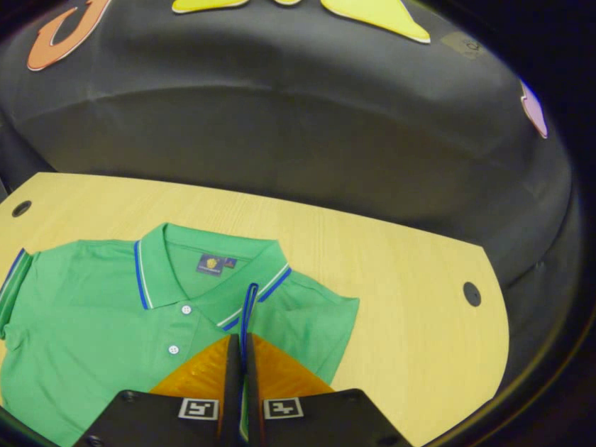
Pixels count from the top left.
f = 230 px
Prompt: What's the camera's distance to the green shirt at (102, 326)?
Response: about 13 centimetres

Prompt: Of the two, pixel (375, 250) and pixel (152, 328), which is closest to the camera?
Response: pixel (152, 328)

Prompt: How far away does the pale wooden table at (387, 276) sit from the point where this was shot?
Response: about 28 centimetres

Prompt: Does pixel (314, 288) fall at a range of less than 40 centimetres from the camera? Yes or no?
Response: yes

Prompt: nearer the camera? pixel (67, 267) or pixel (96, 335)
Response: pixel (96, 335)

Prompt: Identify whichever of pixel (69, 273) and pixel (394, 239) lies farther from the camera.
Response: pixel (394, 239)

